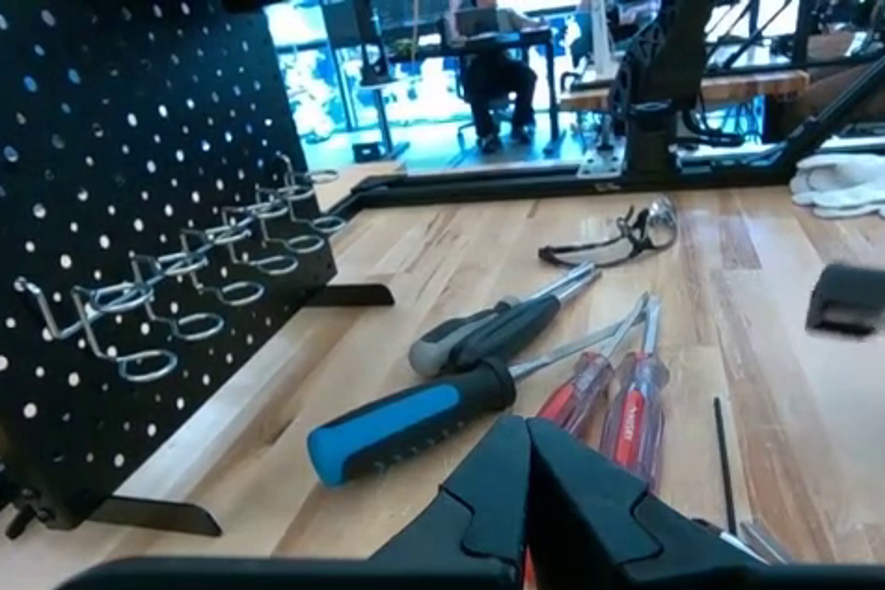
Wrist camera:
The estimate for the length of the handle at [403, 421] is 5.0 inches.
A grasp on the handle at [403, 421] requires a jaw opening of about 1.3 inches.
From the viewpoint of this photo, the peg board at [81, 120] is 11.7 inches away.
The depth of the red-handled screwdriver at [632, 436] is 12.8 inches.
